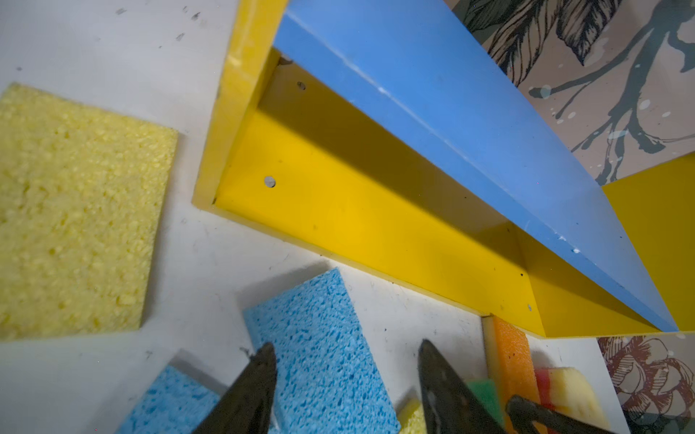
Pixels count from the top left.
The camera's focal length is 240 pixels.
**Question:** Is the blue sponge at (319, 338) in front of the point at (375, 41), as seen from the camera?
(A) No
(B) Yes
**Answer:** A

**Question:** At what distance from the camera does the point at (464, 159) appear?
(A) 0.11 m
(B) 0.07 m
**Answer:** A

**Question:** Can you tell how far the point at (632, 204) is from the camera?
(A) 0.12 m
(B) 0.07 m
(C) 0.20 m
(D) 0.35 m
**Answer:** D

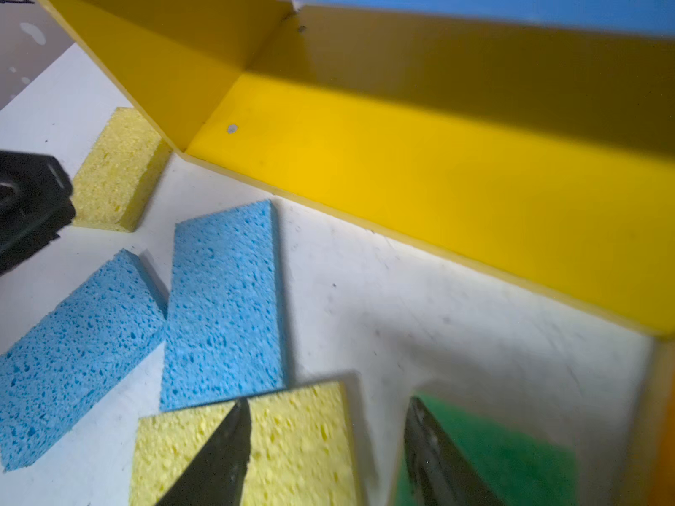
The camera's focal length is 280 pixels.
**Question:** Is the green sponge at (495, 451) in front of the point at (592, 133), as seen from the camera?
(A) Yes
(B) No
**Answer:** A

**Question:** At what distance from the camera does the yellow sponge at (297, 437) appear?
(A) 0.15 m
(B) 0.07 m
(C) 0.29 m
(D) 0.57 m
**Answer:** A

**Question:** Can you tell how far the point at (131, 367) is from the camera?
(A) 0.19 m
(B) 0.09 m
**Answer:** A

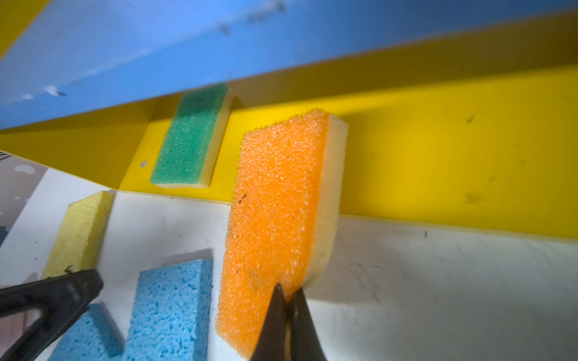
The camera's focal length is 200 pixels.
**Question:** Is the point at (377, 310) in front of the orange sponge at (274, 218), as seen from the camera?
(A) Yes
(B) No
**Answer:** B

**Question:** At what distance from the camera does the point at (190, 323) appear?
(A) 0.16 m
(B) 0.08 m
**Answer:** A

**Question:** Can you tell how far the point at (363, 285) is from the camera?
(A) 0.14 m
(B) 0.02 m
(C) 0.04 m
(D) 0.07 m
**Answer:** A

